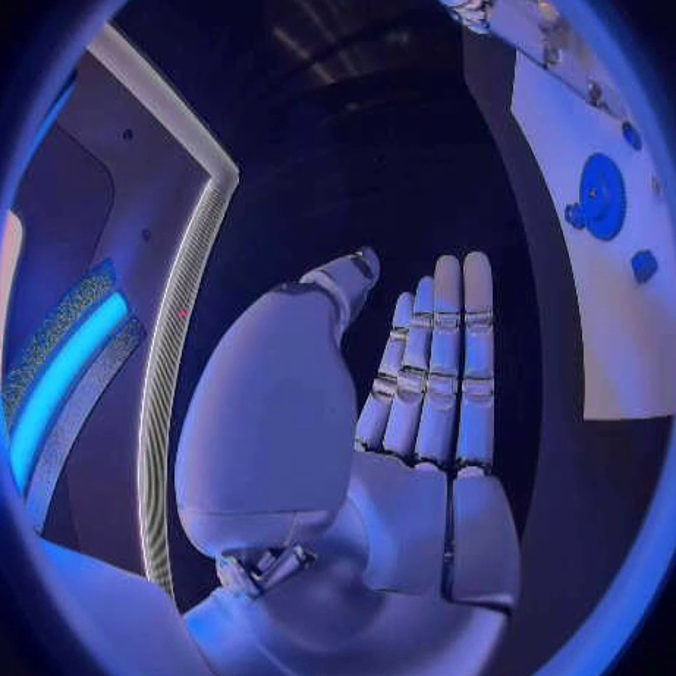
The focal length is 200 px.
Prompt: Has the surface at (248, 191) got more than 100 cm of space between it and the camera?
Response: Yes

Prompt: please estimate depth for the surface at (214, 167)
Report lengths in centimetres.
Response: Around 128 cm.

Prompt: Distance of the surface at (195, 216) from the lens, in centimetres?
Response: The surface at (195, 216) sits about 119 cm away.

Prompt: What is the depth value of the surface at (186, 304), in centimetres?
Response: Somewhere near 116 cm.

